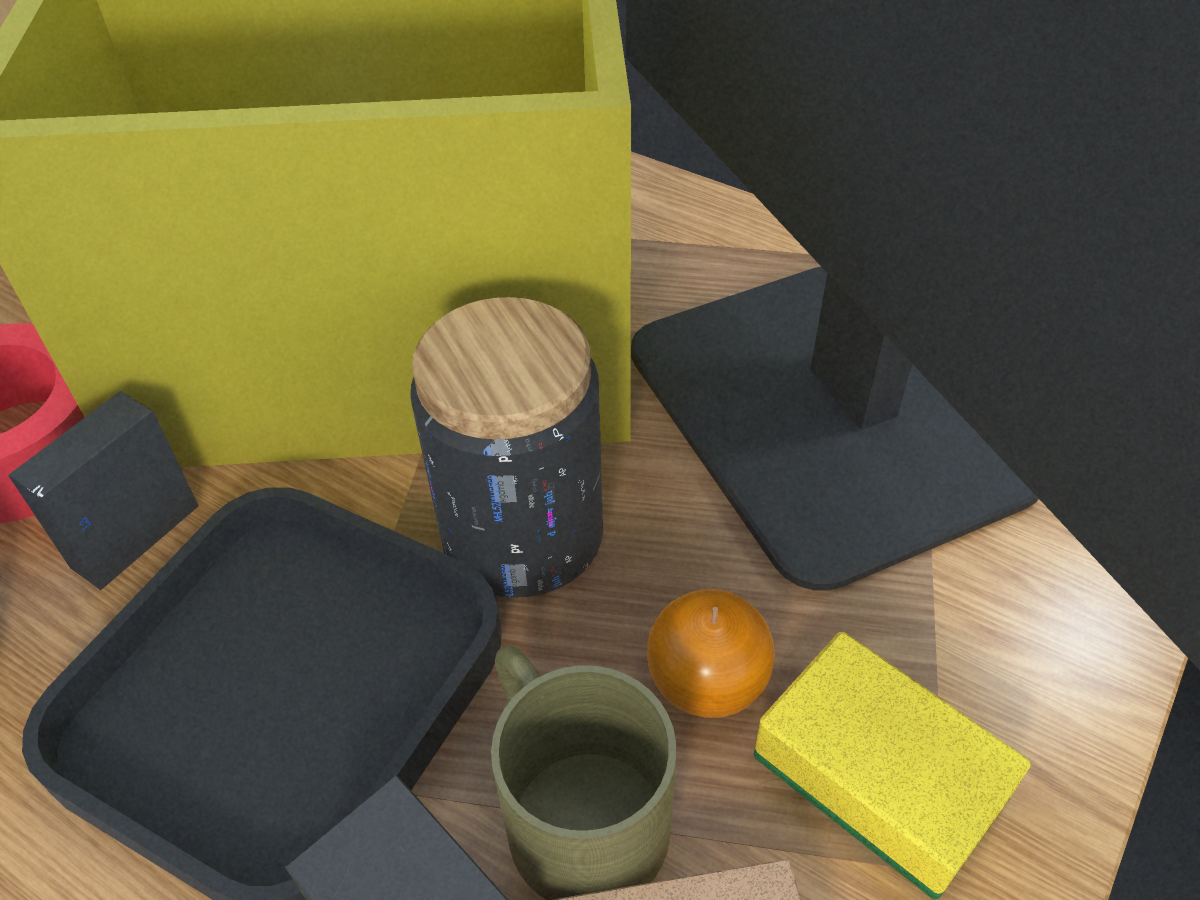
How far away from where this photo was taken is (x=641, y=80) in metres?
2.506

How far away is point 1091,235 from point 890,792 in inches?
9.37

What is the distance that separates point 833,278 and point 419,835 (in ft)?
1.144

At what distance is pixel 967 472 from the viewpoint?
0.608 meters

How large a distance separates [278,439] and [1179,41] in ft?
1.559

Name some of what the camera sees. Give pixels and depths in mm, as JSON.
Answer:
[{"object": "monitor", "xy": [958, 251], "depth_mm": 477}, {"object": "mug", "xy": [582, 776], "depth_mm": 501}]

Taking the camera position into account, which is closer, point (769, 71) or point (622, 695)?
point (622, 695)

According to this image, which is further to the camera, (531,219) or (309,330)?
(309,330)

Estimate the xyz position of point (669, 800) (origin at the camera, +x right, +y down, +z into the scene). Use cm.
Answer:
(2.8, 13.9, 43.5)

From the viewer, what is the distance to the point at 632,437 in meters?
0.643

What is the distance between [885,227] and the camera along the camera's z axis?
0.522m

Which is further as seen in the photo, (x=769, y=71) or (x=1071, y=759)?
(x=769, y=71)

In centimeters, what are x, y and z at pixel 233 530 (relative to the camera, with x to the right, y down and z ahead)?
(-19.7, 4.3, 58.8)

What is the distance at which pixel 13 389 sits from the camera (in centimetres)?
66.1

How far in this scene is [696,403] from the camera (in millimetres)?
646

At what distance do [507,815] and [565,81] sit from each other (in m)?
0.440

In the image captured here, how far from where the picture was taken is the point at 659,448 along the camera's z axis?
637mm

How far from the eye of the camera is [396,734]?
0.518 m
